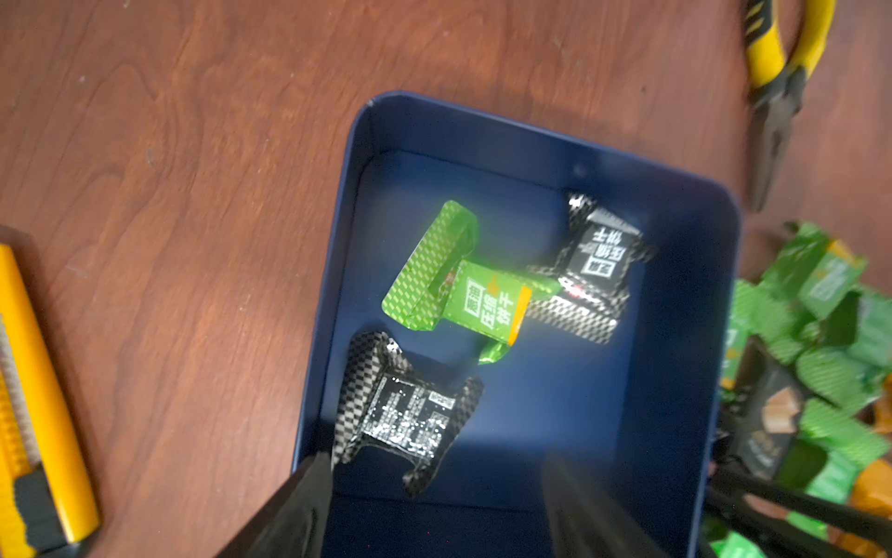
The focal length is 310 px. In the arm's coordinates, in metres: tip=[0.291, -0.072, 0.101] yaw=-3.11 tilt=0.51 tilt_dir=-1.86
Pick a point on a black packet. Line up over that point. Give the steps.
Black packet: pixel (397, 413)
Going straight down, the gripper lands at: (417, 390)
Error right in the picture ≈ -0.010 m
Error up in the picture ≈ -0.011 m
Picture right, in the arm's axes = (cos(yaw), sin(yaw)) = (cos(-3.11), sin(-3.11)) = (-1.000, -0.032)
Picture up, in the arm's axes = (-sin(yaw), cos(yaw)) = (0.032, -1.000)
Move = error right * picture right + error up * picture up = -0.010 * (-1.000, -0.032) + (-0.011) * (0.032, -1.000) = (0.010, 0.011) m
Target = tip + move = (0.291, -0.072) + (0.010, 0.011) = (0.301, -0.061) m
Distance to move = sqrt(0.010^2 + 0.011^2) = 0.015 m
Already lined up (within 0.02 m)? 0.015 < 0.02, so yes
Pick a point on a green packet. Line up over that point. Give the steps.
Green packet: pixel (444, 285)
Going straight down, the gripper lands at: (417, 390)
Error right in the picture ≈ 0.016 m
Error up in the picture ≈ 0.052 m
Picture right, in the arm's axes = (cos(yaw), sin(yaw)) = (cos(-3.11), sin(-3.11)) = (-1.000, -0.032)
Picture up, in the arm's axes = (-sin(yaw), cos(yaw)) = (0.032, -1.000)
Move = error right * picture right + error up * picture up = 0.016 * (-1.000, -0.032) + 0.052 * (0.032, -1.000) = (-0.014, -0.053) m
Target = tip + move = (0.291, -0.072) + (-0.014, -0.053) = (0.277, -0.125) m
Distance to move = sqrt((-0.014)^2 + (-0.053)^2) = 0.055 m
Already lined up (within 0.02 m)? 0.055 >= 0.02, so no
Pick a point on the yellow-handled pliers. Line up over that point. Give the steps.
Yellow-handled pliers: pixel (778, 76)
Going straight down, the gripper lands at: (417, 390)
Error right in the picture ≈ 0.240 m
Error up in the picture ≈ 0.182 m
Picture right, in the arm's axes = (cos(yaw), sin(yaw)) = (cos(-3.11), sin(-3.11)) = (-1.000, -0.032)
Picture up, in the arm's axes = (-sin(yaw), cos(yaw)) = (0.032, -1.000)
Move = error right * picture right + error up * picture up = 0.240 * (-1.000, -0.032) + 0.182 * (0.032, -1.000) = (-0.234, -0.190) m
Target = tip + move = (0.291, -0.072) + (-0.234, -0.190) = (0.057, -0.262) m
Distance to move = sqrt((-0.234)^2 + (-0.190)^2) = 0.301 m
Already lined up (within 0.02 m)? 0.301 >= 0.02, so no
